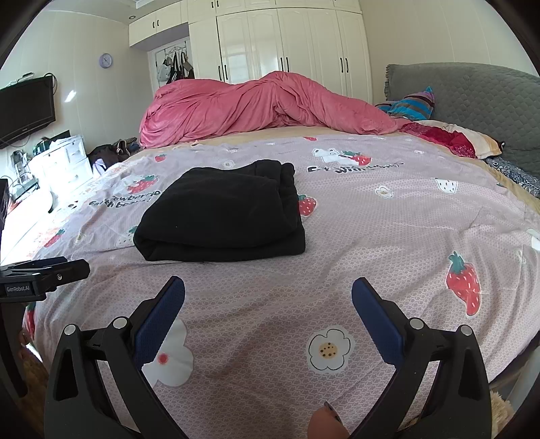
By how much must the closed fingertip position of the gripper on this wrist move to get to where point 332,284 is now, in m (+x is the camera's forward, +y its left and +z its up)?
(0.033, -0.053, -0.016)

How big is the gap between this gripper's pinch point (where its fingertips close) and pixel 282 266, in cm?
6.8

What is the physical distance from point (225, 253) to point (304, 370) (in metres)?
0.14

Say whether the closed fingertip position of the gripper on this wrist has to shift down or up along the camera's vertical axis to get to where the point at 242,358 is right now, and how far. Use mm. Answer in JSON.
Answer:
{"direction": "down", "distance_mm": 57}

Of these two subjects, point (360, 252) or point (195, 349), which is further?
point (360, 252)

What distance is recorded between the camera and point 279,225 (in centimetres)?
19.4

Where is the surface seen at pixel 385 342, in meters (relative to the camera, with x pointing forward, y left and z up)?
(0.064, -0.048, -0.049)

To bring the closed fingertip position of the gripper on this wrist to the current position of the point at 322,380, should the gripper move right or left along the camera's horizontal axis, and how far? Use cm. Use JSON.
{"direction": "right", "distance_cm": 3.4}

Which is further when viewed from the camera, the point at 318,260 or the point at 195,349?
the point at 318,260

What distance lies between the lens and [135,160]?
0.92 metres

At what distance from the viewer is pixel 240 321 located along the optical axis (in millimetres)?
145

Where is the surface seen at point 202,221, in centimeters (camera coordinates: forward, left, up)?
(20.9, 6.9, 0.0)

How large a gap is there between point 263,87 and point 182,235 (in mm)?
1220

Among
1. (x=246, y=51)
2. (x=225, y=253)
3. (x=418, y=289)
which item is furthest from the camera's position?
(x=246, y=51)

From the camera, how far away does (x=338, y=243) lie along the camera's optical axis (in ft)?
0.70

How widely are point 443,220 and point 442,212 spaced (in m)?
0.03

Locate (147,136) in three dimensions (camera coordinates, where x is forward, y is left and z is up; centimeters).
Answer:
(122.9, 87.5, 61.6)

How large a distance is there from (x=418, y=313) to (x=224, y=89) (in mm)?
1434

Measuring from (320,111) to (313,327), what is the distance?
121.5 cm

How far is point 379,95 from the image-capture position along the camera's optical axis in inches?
83.77

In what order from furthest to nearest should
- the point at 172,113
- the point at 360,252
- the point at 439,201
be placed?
the point at 172,113
the point at 439,201
the point at 360,252

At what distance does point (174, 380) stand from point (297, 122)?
138.0cm

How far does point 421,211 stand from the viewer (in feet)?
0.82

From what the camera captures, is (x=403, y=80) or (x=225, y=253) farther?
(x=403, y=80)

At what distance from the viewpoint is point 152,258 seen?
0.713ft

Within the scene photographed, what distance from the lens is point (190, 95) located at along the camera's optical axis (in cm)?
116.4

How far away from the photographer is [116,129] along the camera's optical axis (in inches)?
74.34
